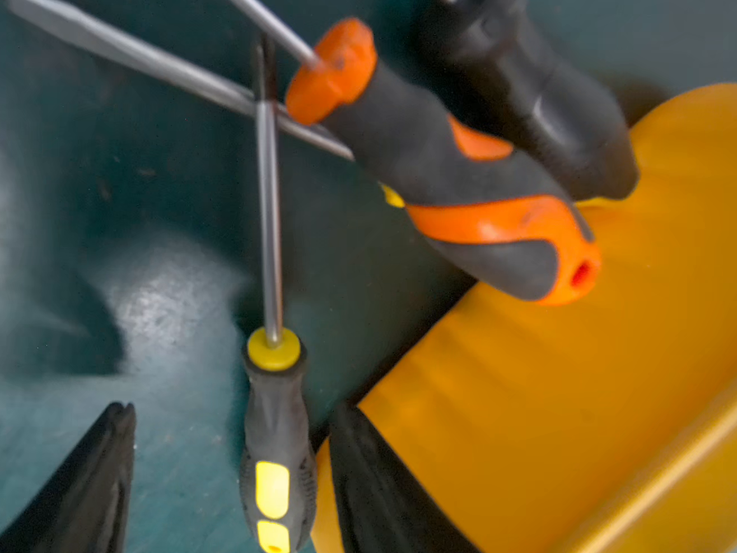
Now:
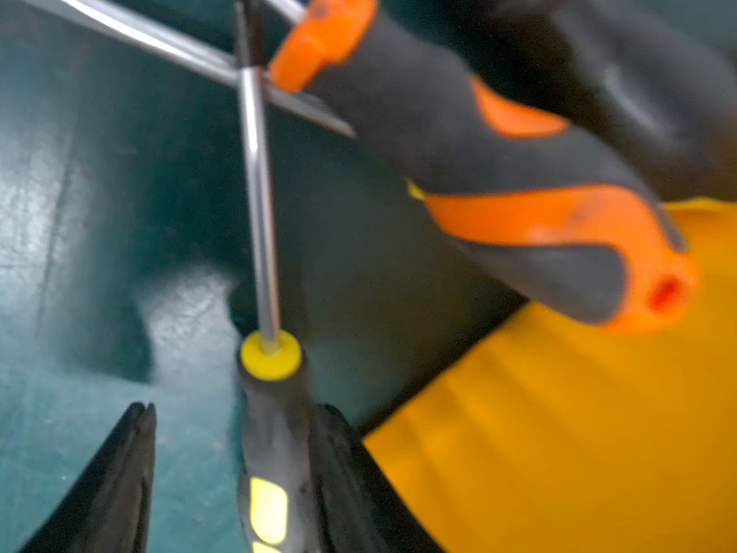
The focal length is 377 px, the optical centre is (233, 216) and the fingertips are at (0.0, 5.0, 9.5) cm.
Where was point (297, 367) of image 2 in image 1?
[298, 357]
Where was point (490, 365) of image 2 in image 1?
[447, 340]
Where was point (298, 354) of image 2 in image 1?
[298, 345]
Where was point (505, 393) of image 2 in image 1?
[461, 362]
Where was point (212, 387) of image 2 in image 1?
[214, 384]
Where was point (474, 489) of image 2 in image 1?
[443, 443]
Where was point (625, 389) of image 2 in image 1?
[551, 349]
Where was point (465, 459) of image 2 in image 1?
[434, 422]
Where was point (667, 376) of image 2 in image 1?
[580, 336]
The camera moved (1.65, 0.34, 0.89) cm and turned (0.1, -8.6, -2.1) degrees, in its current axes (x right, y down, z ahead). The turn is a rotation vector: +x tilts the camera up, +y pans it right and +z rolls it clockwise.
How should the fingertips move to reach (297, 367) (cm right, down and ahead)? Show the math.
Same point in image 1: (298, 357)
Lens distortion: small
With the camera's turn undone = (298, 357) rotated by (-0.1, 8.6, 2.1) degrees = (353, 366)
Shift in x = 353 - 297 = 56 px
Pixels from centre = 353 - 233 = 120 px
Depth = (focal length * move right - pixels from centre * move ahead) / shift = (377 * 1.65 - 120 * 0.89) / 56 = (622.05 - 106.8) / 56 = 515.25 / 56 = 9.2 cm
Right of the camera ~ 1.6 cm
Down from the camera ~ 3.5 cm
Offset = (right, down, depth) - fingertips = (1.6, 3.5, 9.2) - (0.0, 5.0, 9.5) = (1.6, -1.5, -0.3) cm
Between the fingers? maybe
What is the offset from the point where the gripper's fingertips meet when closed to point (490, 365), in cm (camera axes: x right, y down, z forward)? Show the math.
Same point in image 1: (447, 340)
Lens distortion: small
With the camera's turn undone = (447, 340) rotated by (-0.1, 8.6, 2.1) degrees = (524, 364)
Shift in x = 524 - 490 = 34 px
Pixels from centre = 524 - 233 = 291 px
Depth = (focal length * move right - pixels from centre * move ahead) / shift = (377 * 1.65 - 291 * 0.89) / 34 = (622.05 - 258.99) / 34 = 363.06 / 34 = 10.7 cm
Right of the camera ~ 7.3 cm
Down from the camera ~ 4.0 cm
Offset = (right, down, depth) - fingertips = (7.3, 4.0, 10.7) - (0.0, 5.0, 9.5) = (7.3, -1.0, 1.2) cm
Between the fingers? no
